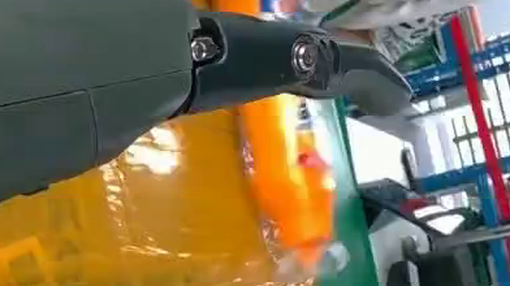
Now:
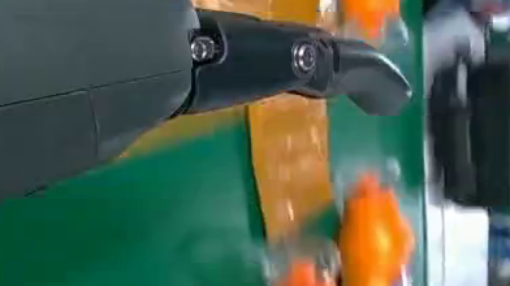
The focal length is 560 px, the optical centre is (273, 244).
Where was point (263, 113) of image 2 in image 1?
out of view
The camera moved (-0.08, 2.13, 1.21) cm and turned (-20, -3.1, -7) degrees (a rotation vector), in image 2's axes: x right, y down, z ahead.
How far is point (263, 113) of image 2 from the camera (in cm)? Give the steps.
In image 1: out of view, so can't triangulate
Depth ≈ 41.9 cm
